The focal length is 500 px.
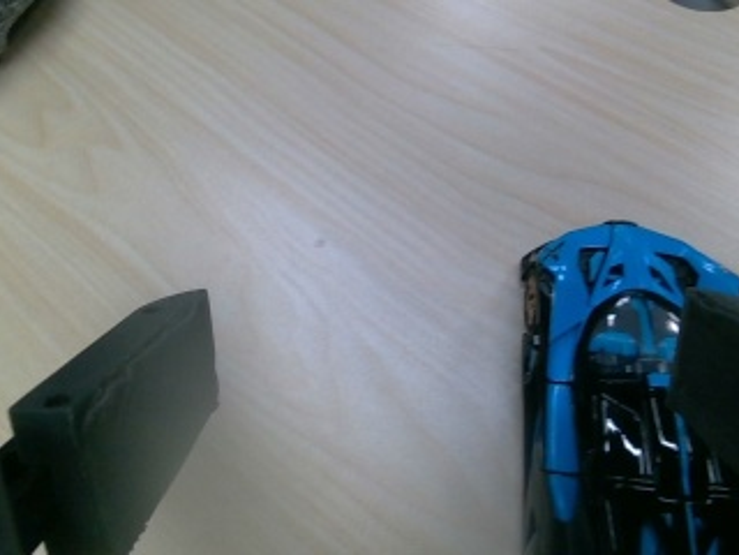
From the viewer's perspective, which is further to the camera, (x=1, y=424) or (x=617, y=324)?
(x=1, y=424)

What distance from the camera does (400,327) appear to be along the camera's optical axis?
18.0cm

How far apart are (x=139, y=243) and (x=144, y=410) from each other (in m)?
0.150

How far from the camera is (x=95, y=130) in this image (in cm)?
23.4

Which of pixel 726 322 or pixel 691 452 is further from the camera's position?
pixel 691 452

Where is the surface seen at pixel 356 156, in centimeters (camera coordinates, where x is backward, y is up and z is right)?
(-21.4, 5.2, -0.5)

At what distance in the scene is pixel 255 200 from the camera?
20.9cm

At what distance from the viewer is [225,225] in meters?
0.206

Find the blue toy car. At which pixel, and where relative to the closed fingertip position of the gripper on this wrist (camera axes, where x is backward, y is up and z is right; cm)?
(613, 391), offset (-2.5, -2.6, 5.3)

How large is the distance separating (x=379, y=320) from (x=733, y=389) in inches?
4.66

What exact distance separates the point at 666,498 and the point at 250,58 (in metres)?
0.243

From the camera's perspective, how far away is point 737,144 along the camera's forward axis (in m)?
0.199

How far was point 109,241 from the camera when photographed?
20.7 cm

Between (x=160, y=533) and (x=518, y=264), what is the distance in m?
0.149

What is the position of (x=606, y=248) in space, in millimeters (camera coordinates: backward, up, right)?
(-161, 10, 78)

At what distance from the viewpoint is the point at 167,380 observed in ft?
0.253

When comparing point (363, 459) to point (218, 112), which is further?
point (218, 112)

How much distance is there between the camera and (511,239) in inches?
7.51
